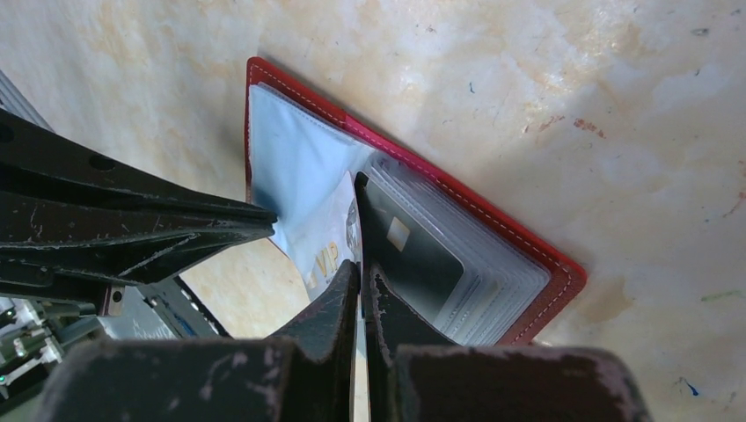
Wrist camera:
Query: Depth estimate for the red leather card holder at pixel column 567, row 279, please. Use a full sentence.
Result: In camera coordinates, the red leather card holder at pixel column 567, row 279 has a depth of 11.9 cm.
